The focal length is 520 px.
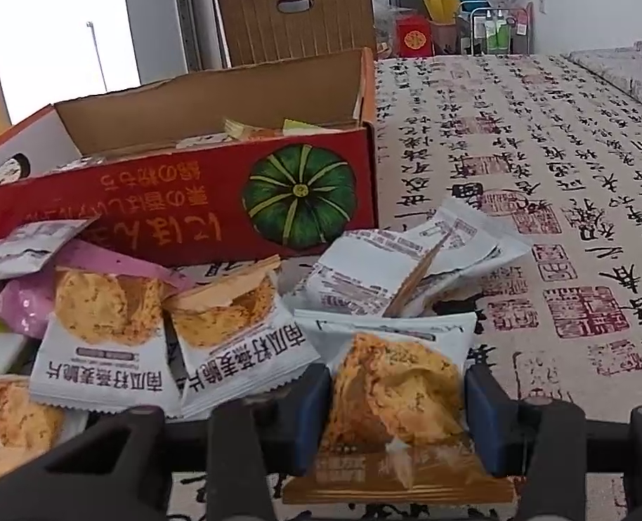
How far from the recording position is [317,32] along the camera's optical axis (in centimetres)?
120.4

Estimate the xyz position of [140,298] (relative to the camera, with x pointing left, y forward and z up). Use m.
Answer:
(0.081, 0.224, -0.017)

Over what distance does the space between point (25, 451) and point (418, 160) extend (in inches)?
12.52

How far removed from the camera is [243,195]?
26.3 cm

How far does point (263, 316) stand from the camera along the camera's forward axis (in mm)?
212

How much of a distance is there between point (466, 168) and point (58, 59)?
302.7 cm

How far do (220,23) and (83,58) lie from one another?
194.0cm

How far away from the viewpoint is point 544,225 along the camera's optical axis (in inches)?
10.90

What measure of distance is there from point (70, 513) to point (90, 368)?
0.150 metres

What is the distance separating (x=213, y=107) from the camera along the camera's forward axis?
464 mm

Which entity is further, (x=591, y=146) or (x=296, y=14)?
(x=296, y=14)

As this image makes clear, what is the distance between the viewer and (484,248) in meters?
0.231

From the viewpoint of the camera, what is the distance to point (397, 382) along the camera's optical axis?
0.121 metres

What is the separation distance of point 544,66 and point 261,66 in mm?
398

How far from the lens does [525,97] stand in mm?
490

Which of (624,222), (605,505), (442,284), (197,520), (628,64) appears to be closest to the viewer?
(605,505)

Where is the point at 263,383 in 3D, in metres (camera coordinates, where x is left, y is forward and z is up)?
(0.022, 0.193, -0.046)

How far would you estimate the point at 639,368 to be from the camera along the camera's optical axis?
17.5 cm

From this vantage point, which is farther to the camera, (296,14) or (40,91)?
(40,91)

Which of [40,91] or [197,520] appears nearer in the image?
[197,520]

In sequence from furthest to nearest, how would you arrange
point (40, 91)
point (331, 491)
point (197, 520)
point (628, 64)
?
point (40, 91) > point (628, 64) > point (197, 520) > point (331, 491)

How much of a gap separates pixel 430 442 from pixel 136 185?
21.0 cm

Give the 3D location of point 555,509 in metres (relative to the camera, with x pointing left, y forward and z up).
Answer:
(-0.029, 0.057, -0.033)
